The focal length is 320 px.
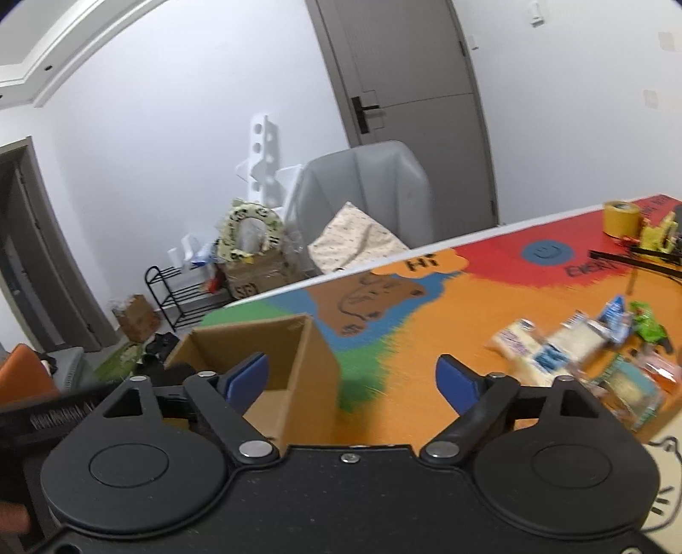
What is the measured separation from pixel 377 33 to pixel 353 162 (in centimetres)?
112.0

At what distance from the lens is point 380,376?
0.348 m

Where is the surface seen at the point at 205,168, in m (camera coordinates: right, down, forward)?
(-0.928, -0.729, 1.824)

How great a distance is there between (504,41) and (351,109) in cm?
97.8

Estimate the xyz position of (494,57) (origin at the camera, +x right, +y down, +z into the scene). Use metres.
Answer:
(0.766, -1.191, 1.253)

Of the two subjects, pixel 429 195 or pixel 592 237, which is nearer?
pixel 592 237

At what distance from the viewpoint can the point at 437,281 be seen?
0.486 meters

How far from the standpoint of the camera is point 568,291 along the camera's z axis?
364mm

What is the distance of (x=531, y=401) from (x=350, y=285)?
0.476m

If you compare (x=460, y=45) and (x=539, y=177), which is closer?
(x=539, y=177)

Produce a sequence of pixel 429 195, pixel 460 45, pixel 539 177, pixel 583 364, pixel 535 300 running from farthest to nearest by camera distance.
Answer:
pixel 460 45 → pixel 539 177 → pixel 429 195 → pixel 535 300 → pixel 583 364

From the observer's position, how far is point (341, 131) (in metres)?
1.769

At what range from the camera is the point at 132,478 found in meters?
0.039

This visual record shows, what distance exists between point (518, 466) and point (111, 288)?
2.981m

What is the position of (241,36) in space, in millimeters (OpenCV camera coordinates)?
(-660, -1498, 1442)

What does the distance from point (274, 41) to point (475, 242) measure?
1785mm

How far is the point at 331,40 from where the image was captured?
58.79 inches

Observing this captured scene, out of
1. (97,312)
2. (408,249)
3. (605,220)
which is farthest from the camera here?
(97,312)

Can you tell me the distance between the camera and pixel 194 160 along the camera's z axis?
1789 mm

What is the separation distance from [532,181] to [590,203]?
1.585 ft

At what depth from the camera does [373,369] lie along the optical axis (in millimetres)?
360

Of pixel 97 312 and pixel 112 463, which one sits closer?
pixel 112 463

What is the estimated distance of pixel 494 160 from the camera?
1.786 m
